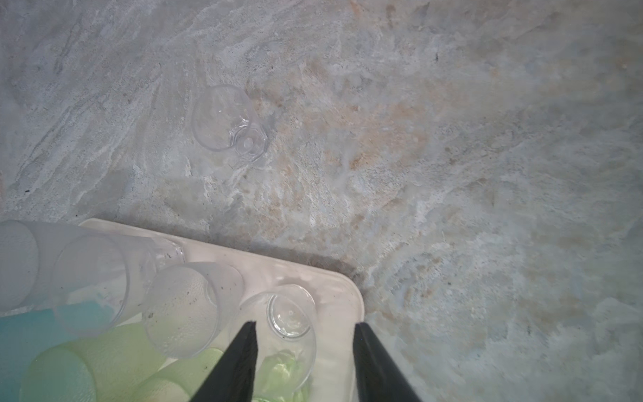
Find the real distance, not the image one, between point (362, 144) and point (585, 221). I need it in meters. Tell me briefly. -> Estimated: 0.23 m.
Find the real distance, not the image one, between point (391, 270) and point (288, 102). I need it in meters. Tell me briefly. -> Estimated: 0.22 m.
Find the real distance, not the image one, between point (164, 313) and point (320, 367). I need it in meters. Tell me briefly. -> Estimated: 0.17 m.
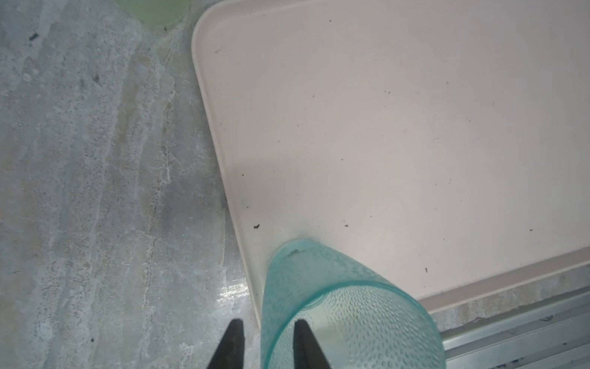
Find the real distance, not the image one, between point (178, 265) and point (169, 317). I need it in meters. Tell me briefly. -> Estimated: 0.04 m.
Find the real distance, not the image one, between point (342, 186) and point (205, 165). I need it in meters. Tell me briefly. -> Estimated: 0.12 m.
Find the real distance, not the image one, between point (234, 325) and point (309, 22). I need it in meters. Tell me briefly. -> Estimated: 0.21 m.
